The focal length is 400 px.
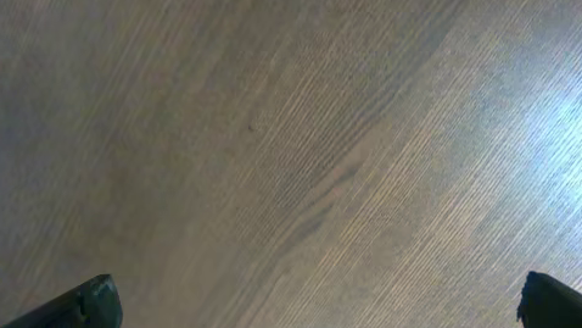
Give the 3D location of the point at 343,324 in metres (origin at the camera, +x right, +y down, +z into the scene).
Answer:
(0.043, 0.128, 0.315)

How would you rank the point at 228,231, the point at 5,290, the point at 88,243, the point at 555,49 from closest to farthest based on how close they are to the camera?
the point at 555,49 → the point at 228,231 → the point at 88,243 → the point at 5,290

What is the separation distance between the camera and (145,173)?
0.325 m

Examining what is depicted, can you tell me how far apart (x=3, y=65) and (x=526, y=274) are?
1.461 ft

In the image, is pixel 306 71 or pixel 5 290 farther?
pixel 5 290

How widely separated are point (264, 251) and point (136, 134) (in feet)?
0.453

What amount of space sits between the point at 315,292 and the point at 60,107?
255mm

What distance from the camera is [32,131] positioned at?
1.104ft

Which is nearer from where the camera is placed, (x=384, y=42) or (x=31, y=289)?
(x=384, y=42)

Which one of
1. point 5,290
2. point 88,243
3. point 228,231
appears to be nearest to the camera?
point 228,231

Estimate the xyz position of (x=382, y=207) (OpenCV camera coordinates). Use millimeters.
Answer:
(70, 33, 296)

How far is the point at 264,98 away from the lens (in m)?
0.298

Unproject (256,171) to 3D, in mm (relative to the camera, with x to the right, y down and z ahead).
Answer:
(-26, 5, 308)

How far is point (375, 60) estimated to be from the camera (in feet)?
0.920

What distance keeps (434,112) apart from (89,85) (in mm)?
269

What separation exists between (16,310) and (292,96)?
12.33 inches

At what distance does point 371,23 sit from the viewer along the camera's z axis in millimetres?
277

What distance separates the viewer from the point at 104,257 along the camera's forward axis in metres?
0.343

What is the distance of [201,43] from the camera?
0.987ft

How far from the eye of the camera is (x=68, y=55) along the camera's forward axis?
32.1 cm

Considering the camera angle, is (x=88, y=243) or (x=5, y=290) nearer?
(x=88, y=243)

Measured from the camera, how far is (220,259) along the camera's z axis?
325 mm
